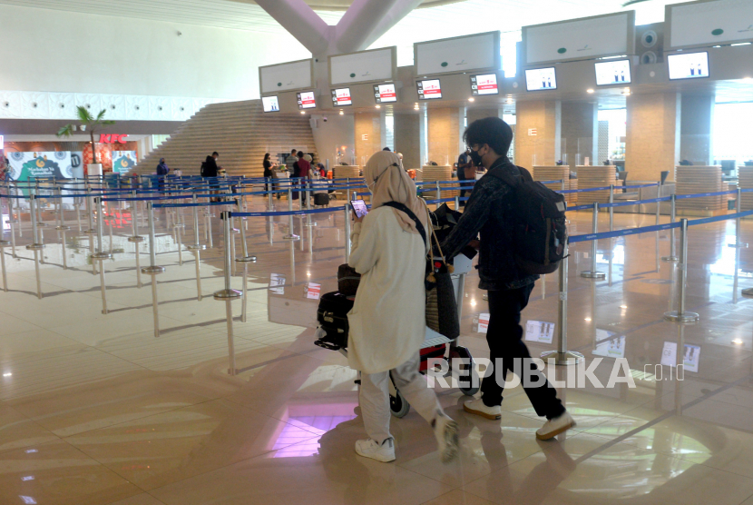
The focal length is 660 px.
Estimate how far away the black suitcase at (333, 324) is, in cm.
368.0
